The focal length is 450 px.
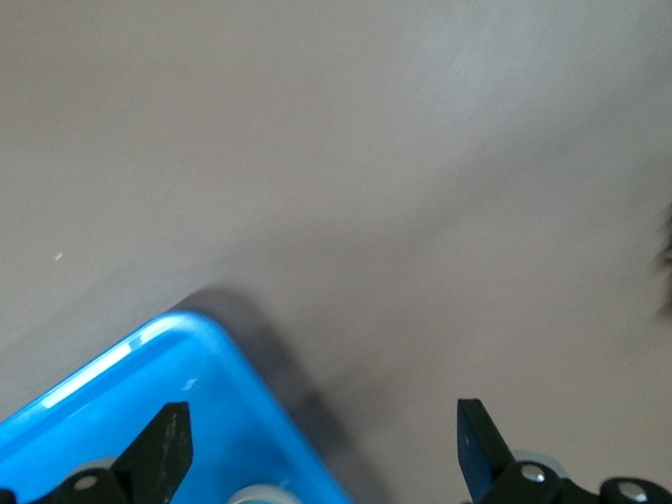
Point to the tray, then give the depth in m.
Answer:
(118, 418), 0.334 m

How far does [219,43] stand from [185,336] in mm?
194

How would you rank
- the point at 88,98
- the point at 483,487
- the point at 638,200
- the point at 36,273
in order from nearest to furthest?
the point at 483,487 < the point at 638,200 < the point at 88,98 < the point at 36,273

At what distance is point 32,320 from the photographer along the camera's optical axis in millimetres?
331

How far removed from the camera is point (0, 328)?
13.14 inches

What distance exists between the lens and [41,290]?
32.6 centimetres

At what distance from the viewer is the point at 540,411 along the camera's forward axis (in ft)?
1.015

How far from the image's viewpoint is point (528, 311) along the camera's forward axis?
298 millimetres

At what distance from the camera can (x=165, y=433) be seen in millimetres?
132

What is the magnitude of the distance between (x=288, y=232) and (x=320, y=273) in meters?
0.035

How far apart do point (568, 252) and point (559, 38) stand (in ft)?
0.439

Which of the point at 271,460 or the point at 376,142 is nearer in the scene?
the point at 376,142

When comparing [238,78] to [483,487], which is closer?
[483,487]

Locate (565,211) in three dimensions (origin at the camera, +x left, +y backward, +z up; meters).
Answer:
(-0.148, -0.285, 0.026)

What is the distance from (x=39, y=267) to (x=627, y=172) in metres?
0.401

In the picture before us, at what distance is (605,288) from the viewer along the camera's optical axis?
0.954 feet

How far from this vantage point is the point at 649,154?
0.274m

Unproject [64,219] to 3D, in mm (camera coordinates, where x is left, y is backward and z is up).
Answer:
(187, -316, 23)
